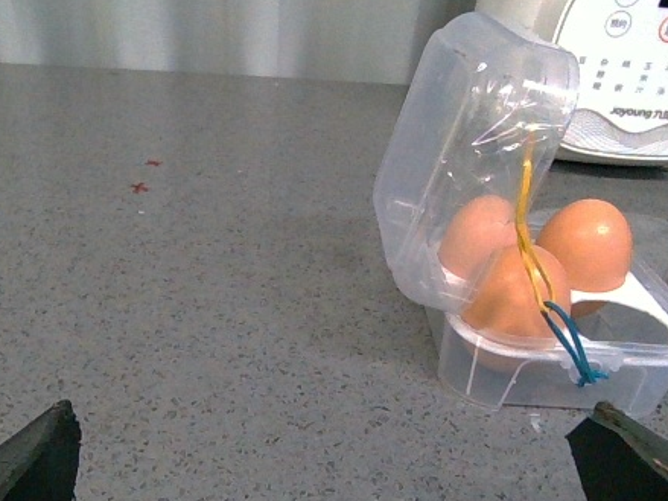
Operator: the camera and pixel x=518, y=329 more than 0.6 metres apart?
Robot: no
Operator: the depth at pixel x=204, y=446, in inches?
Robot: 8.5 inches
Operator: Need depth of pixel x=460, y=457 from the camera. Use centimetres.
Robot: 22.8 centimetres
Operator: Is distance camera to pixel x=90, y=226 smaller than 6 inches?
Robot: no
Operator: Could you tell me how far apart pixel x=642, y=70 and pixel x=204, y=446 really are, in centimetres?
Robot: 42.8 centimetres
